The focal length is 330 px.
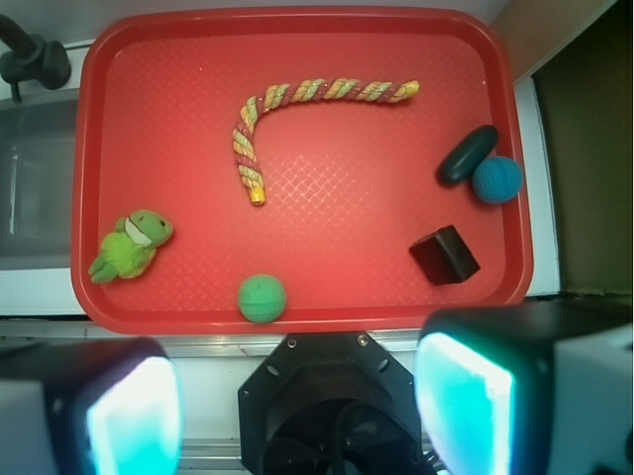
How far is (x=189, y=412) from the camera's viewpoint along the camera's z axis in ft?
0.940

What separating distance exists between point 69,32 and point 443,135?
0.396 metres

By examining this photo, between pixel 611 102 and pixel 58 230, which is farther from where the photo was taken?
pixel 58 230

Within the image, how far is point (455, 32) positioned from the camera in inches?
12.54

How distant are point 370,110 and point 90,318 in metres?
0.320

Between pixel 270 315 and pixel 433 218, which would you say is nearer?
pixel 270 315

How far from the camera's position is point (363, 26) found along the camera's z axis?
1.033ft

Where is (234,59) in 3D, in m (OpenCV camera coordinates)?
(-0.066, -0.180, 0.314)

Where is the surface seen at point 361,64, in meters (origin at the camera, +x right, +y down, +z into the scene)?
(0.059, -0.176, 0.317)

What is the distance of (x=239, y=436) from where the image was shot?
28.5 cm

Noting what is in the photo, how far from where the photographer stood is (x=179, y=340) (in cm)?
29.0

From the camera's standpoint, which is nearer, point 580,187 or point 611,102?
point 611,102

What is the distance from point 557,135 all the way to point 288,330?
327 mm

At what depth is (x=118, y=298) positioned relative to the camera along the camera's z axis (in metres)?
0.292

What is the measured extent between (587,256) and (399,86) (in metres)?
0.238

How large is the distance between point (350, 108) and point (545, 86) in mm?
208

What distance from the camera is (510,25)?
29.7 cm

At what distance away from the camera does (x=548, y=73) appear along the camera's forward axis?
1.009 ft

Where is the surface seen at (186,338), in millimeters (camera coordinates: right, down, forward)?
(-103, 87, 290)

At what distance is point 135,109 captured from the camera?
1.010 feet

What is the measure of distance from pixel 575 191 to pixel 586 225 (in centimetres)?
3.5
